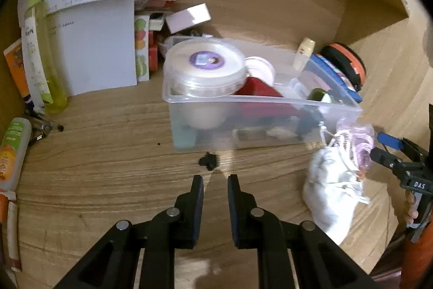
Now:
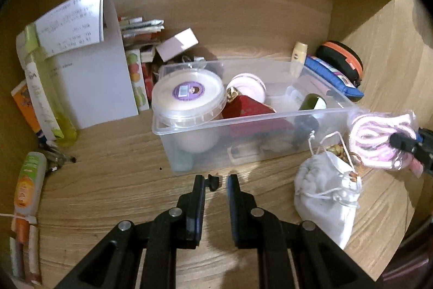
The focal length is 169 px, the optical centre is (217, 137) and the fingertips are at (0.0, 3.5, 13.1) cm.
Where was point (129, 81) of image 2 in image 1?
[132, 47]
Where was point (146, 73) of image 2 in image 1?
[152, 41]
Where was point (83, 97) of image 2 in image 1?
[80, 60]
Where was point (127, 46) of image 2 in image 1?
[137, 10]
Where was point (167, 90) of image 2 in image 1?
[183, 56]
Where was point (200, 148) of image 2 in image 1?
[207, 124]
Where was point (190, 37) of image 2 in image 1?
[203, 13]
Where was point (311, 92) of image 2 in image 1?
[316, 86]
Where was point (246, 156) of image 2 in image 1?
[251, 140]
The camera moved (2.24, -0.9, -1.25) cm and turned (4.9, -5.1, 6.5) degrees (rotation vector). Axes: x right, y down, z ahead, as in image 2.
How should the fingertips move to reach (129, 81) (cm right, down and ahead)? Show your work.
In image 1: (132, 47)
Lens distortion: too large to triangulate
Estimated depth: about 22.3 cm
Right of the camera: about -13.6 cm
Down from the camera: about -8.7 cm
Offset = (right, down, depth) - fingertips = (-13.6, -8.7, 22.3) - (0.0, 3.5, 13.1) = (-13.6, -12.2, 9.2) cm
Between the fingers? no
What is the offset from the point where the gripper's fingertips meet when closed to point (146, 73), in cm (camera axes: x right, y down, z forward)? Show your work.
In image 1: (152, 41)
Lens distortion: too large to triangulate
Estimated depth: about 24.3 cm
Right of the camera: about -11.5 cm
Down from the camera: about -10.5 cm
Offset = (right, down, depth) - fingertips = (-11.5, -10.5, 24.3) - (0.0, 3.5, 13.1) = (-11.5, -14.0, 11.2) cm
Between the fingers? no
